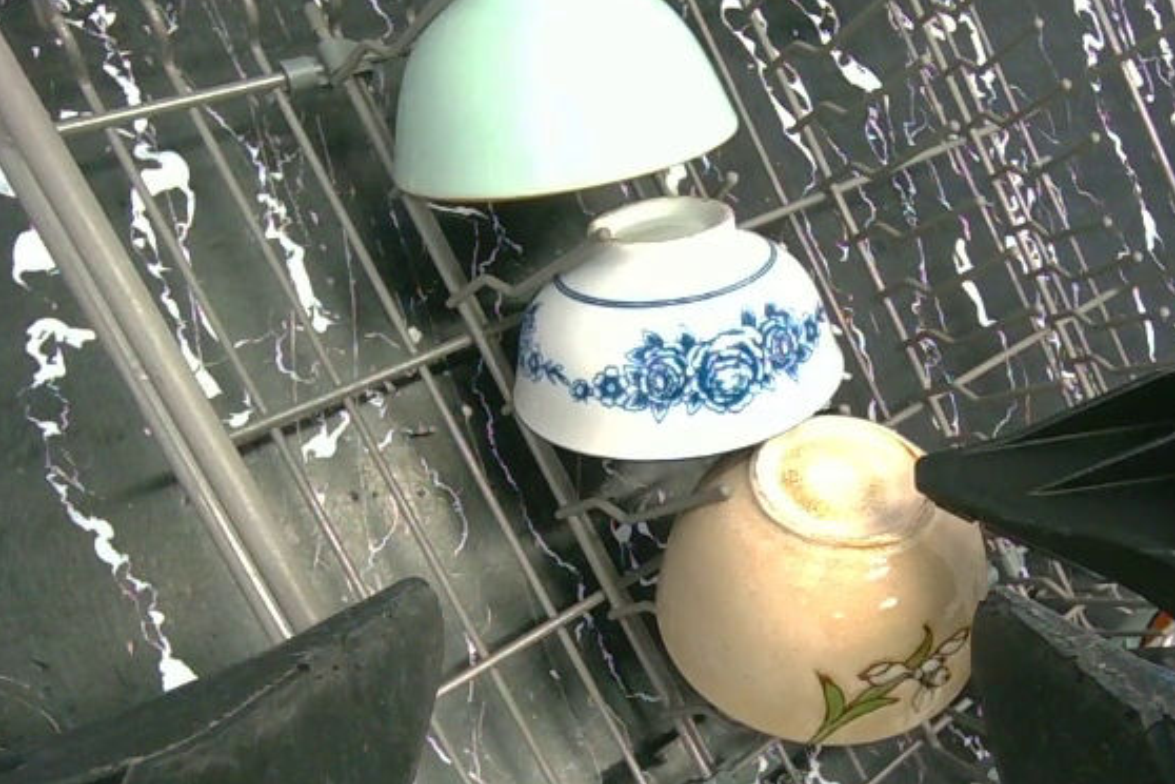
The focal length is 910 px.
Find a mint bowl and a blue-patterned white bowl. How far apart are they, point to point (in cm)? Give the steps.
Mint bowl: pixel (559, 83), depth ≈ 26.6 cm
Blue-patterned white bowl: pixel (674, 357), depth ≈ 27.4 cm
Difference in the image plane ≈ 8.6 cm
Depth difference = 27.4 - 26.6 = 0.8 cm
Distance = √(difference in the image plane² + depth difference²) = √(8.6² + 0.8²) = 8.6 cm
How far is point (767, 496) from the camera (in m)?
0.279
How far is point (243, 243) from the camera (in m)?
0.335
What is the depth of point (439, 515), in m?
0.357
